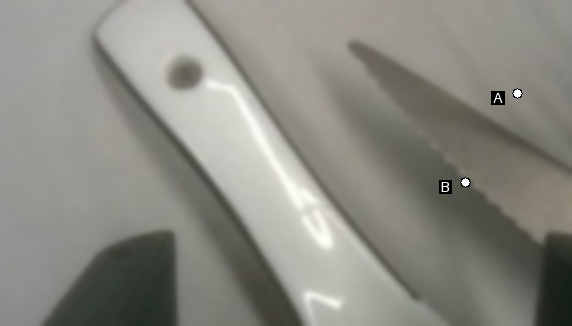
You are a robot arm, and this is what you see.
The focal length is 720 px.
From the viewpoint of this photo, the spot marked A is 12.9 cm away.
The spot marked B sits 12.4 cm from the camera.
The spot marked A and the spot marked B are 1.9 cm apart.
